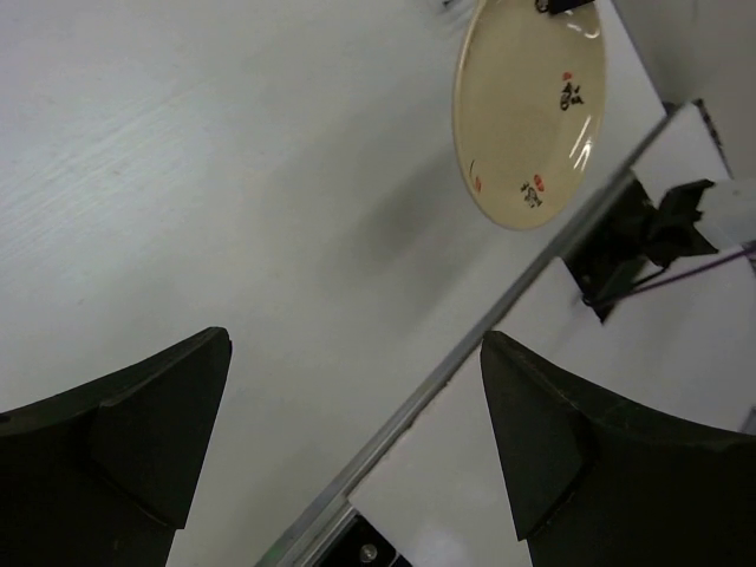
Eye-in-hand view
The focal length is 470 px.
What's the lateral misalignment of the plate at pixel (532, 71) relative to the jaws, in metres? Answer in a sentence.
The lateral shift required before the jaws line up with the plate at pixel (532, 71) is 0.107 metres right.
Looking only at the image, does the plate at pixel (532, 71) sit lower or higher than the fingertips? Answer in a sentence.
The plate at pixel (532, 71) is higher in the image.
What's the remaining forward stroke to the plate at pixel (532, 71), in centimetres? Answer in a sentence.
Projected onto the approach axis, the distance from the fingertips to the plate at pixel (532, 71) comes to 21.0 centimetres.
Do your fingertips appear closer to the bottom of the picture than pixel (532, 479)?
No.
